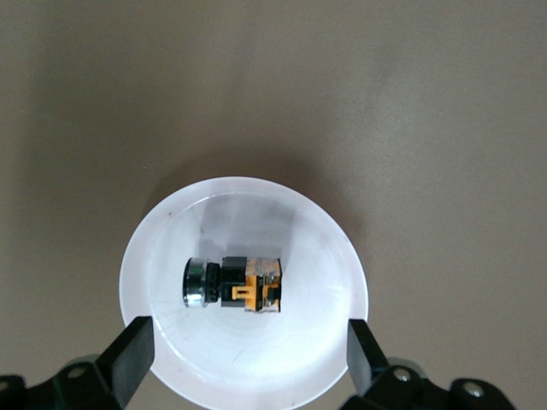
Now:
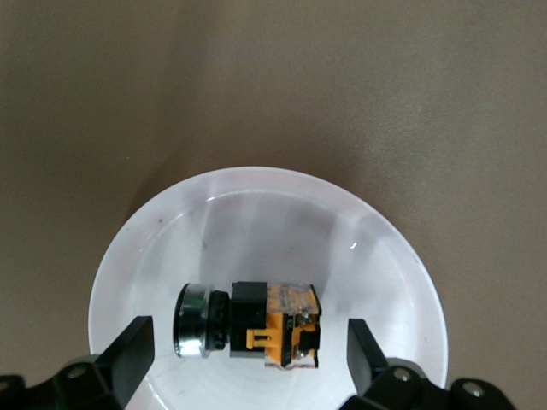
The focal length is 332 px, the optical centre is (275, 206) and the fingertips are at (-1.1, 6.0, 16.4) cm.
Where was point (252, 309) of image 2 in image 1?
[236, 273]
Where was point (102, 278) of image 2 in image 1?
[130, 254]
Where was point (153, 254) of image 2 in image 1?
[165, 237]
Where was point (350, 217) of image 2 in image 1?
[305, 211]
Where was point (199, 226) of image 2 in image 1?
[198, 217]
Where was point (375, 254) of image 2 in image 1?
[322, 237]
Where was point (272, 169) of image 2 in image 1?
[249, 178]
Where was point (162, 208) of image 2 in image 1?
[171, 205]
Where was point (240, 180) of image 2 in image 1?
[227, 185]
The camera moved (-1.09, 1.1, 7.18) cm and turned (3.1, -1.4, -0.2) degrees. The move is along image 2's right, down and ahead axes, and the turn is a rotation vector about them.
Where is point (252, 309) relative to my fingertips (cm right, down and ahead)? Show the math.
Same point in image 1: (236, 273)
Lens distortion: small
Without the rotation = (236, 273) rotated by (-3.1, 1.4, 0.2) degrees = (244, 292)
Disparity in y = 292 - 309 = -17 px
Pixels from centre = 292 - 206 = 86 px
Depth = (focal length * move down - pixels from centre * move ahead) / disparity = (332 * 1.1 - 86 * 7.18) / (-17) = (365.2 - 617.48) / (-17) = -252.28 / (-17) = 14.8 cm
Right of the camera = (x - centre x) * depth / focal length = (252 - 275) * 14.8 / 332 = -1.0 cm
Down from the camera = (y - centre y) * depth / focal length = (309 - 206) * 14.8 / 332 = 4.6 cm
Offset = (right, down, depth) - fingertips = (-1.0, 4.6, 14.8) - (-1.1, 6.0, 16.4) = (0.1, -1.4, -1.6) cm
Is that point where the fingertips would close? maybe
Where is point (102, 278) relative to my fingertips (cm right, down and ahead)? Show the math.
Same point in image 1: (130, 254)
Lens distortion: small
Without the rotation = (130, 254) rotated by (-3.1, 1.4, 0.2) degrees = (138, 271)
Disparity in x = 138 - 102 = 36 px
Pixels from centre = 138 - 275 = -137 px
Depth = (focal length * move right - pixels from centre * move ahead) / disparity = (332 * (-1.09) - (-137) * 7.18) / 36 = (-361.88 - (-983.66)) / 36 = 621.78 / 36 = 17.3 cm
Right of the camera = (x - centre x) * depth / focal length = (102 - 275) * 17.3 / 332 = -9.0 cm
Down from the camera = (y - centre y) * depth / focal length = (278 - 206) * 17.3 / 332 = 3.8 cm
Offset = (right, down, depth) - fingertips = (-9.0, 3.8, 17.3) - (-1.1, 6.0, 16.4) = (-7.9, -2.2, 0.9) cm
Is that point where the fingertips would close? no
